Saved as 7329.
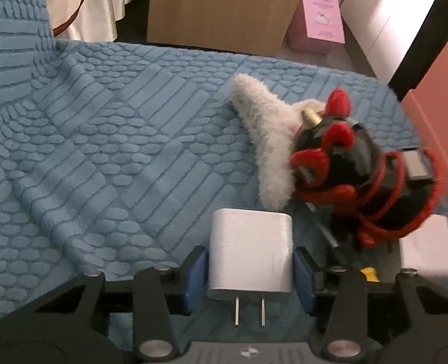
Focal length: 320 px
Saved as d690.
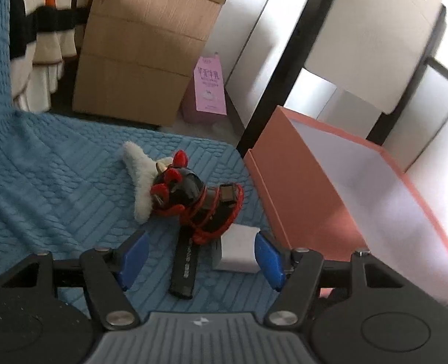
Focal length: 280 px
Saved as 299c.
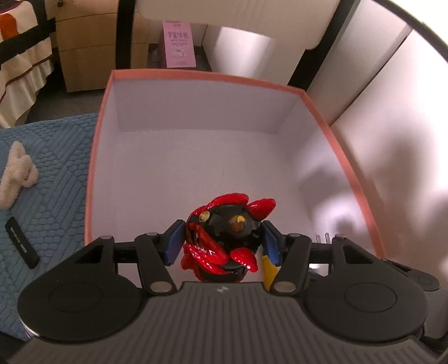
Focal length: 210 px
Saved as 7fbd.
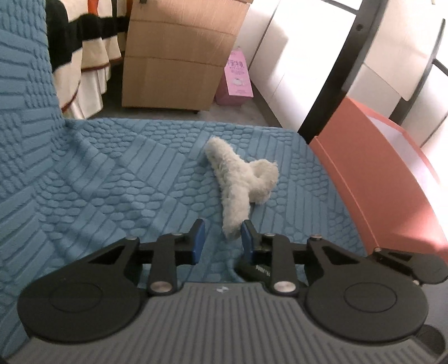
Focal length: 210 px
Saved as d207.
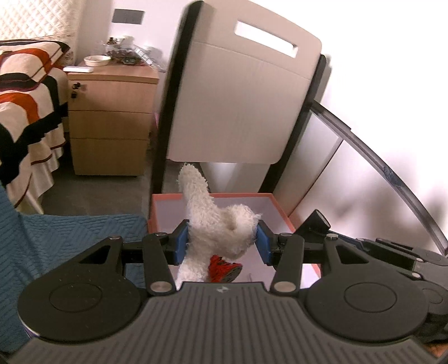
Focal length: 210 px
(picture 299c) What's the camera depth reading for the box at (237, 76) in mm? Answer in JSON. {"answer_mm": 314}
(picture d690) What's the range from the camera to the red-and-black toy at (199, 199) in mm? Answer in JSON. {"answer_mm": 290}
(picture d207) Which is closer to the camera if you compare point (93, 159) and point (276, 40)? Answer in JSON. {"answer": "point (276, 40)"}
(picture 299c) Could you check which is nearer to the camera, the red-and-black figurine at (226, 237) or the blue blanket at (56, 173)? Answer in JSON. {"answer": "red-and-black figurine"}
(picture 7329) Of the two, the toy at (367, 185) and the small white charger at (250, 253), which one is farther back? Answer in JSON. {"answer": "toy"}
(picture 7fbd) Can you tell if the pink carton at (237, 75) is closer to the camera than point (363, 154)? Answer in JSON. {"answer": false}
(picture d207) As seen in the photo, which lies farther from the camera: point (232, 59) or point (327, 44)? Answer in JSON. {"answer": "point (327, 44)"}
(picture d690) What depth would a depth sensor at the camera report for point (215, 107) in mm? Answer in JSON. {"answer_mm": 1291}
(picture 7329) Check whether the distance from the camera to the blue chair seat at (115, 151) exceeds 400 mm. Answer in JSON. {"answer": false}
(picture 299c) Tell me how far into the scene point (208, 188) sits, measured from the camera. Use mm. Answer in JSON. {"answer_mm": 325}
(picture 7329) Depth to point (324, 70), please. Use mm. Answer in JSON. {"answer_mm": 328}
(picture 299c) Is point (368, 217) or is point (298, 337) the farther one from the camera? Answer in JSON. {"answer": "point (368, 217)"}
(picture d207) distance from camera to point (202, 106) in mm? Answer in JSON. {"answer_mm": 403}
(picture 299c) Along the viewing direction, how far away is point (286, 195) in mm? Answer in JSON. {"answer_mm": 366}
